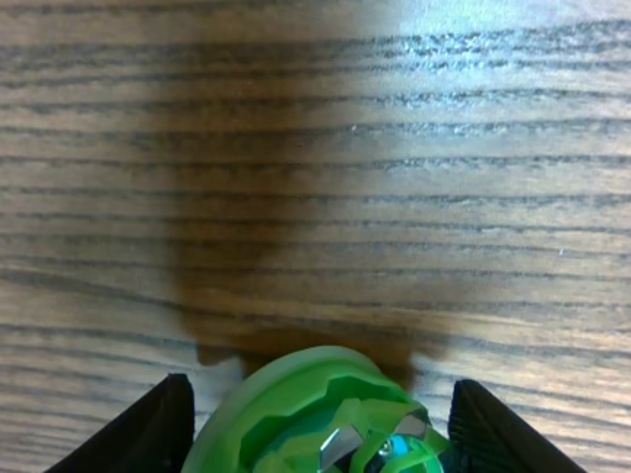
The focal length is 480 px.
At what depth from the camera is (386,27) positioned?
0.278 feet

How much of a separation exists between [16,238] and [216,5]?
0.203 ft

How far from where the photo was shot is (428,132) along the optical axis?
9.1 centimetres

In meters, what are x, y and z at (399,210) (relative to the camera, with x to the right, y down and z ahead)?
(0.017, -0.005, 0.095)

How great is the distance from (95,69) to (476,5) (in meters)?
0.07

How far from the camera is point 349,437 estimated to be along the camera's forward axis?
0.08 metres

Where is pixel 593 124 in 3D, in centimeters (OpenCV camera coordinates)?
(5.4, -2.2, 9.0)

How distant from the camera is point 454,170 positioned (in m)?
0.09

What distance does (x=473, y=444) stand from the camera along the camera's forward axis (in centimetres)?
8.1

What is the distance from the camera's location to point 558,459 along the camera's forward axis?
2.47 inches

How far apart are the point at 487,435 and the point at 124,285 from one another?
75 millimetres

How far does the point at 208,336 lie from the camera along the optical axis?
0.343 ft

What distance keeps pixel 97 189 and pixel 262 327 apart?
0.145 feet

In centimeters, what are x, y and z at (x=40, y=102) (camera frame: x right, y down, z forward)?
(-5.2, -2.5, 8.9)

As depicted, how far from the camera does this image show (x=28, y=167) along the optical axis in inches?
3.67

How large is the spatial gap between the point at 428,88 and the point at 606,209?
4.5cm

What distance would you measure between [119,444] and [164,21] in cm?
7.0

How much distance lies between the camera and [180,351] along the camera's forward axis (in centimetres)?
10.6
